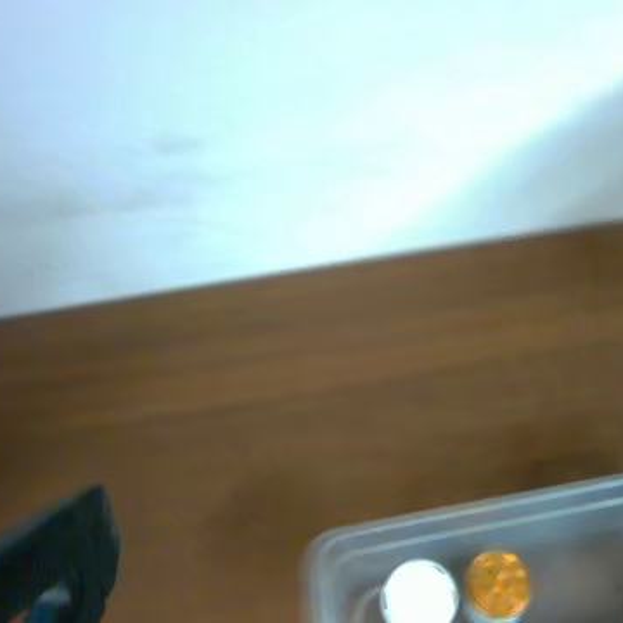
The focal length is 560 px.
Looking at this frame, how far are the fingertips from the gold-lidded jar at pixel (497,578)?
30.4 centimetres

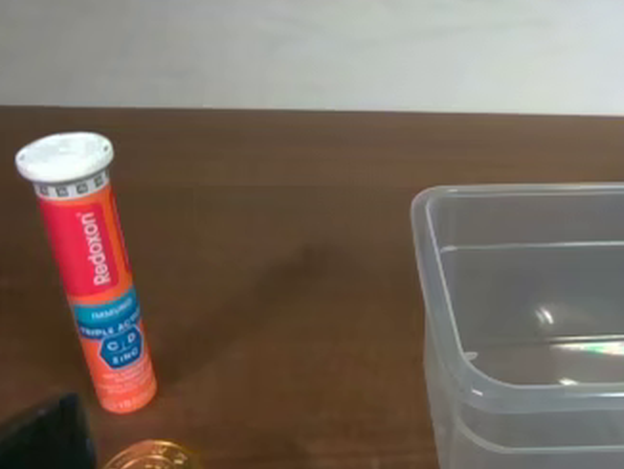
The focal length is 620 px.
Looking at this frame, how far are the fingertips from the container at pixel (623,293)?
27.6 centimetres

